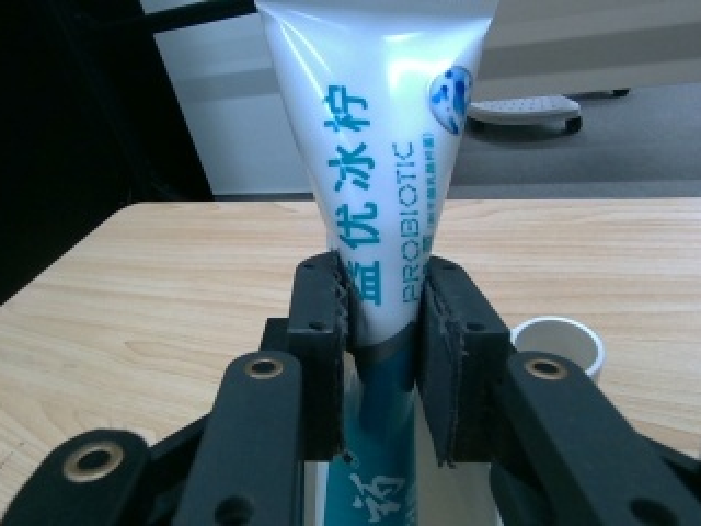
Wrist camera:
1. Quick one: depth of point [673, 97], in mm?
1744 mm
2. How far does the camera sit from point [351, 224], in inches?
3 in
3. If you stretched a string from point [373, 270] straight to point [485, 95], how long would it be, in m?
1.31 m
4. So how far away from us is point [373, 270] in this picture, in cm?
9 cm
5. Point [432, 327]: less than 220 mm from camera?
yep
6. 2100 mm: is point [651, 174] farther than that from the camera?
nope
